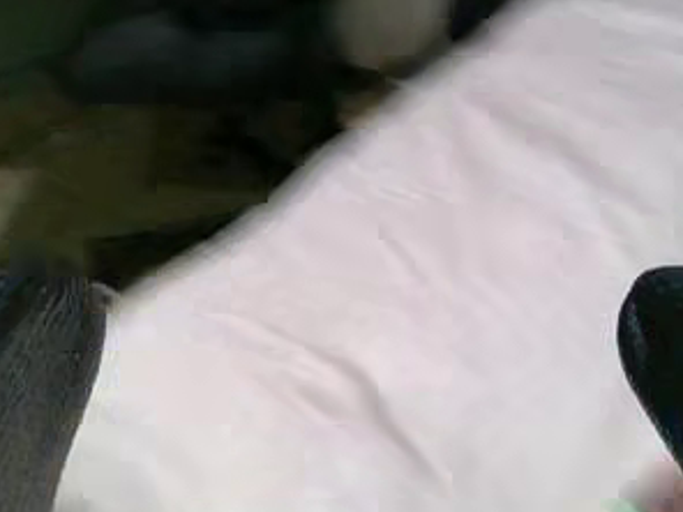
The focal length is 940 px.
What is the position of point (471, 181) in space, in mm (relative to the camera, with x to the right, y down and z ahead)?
(75, -43, 543)

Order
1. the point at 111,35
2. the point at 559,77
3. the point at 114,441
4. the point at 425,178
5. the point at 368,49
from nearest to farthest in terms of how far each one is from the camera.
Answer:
the point at 114,441, the point at 425,178, the point at 559,77, the point at 368,49, the point at 111,35

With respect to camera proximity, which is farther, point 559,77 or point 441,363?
point 559,77

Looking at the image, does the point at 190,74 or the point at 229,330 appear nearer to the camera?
the point at 229,330

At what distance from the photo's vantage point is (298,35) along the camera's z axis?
2.757ft

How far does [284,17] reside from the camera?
2.791 ft

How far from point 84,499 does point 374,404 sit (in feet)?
0.415

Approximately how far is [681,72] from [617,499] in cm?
37.1

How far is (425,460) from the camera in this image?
15.21 inches

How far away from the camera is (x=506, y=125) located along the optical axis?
59.4 cm

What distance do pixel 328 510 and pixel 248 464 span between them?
1.57 inches

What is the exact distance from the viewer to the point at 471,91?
640 mm

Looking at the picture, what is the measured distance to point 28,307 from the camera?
82mm

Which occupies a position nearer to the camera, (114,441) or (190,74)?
(114,441)

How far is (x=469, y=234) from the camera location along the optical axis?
1.646 ft

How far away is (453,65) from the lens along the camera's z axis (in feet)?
2.233

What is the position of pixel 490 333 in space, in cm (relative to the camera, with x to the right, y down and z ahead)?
(6.9, 3.6, 44.2)

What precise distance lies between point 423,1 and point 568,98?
7.60 inches

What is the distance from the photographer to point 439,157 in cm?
56.3

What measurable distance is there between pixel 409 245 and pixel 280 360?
10.5 centimetres

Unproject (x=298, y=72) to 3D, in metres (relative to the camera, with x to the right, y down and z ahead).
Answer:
(-0.039, -0.168, 0.858)

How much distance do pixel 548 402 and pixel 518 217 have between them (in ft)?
0.436

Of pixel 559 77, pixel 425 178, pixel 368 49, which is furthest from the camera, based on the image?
pixel 368 49
